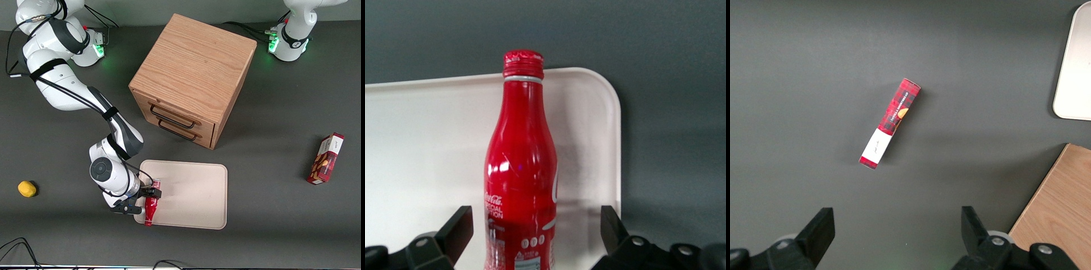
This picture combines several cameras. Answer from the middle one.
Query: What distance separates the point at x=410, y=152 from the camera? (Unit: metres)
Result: 0.216 metres
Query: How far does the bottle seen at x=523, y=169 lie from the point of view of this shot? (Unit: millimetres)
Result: 135 millimetres
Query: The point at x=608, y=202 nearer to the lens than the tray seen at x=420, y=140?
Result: yes
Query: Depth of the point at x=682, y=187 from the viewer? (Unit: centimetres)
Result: 16.3 centimetres
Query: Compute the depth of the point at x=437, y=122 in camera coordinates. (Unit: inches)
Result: 8.2 inches
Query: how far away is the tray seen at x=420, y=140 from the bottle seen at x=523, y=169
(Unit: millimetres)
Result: 136 millimetres
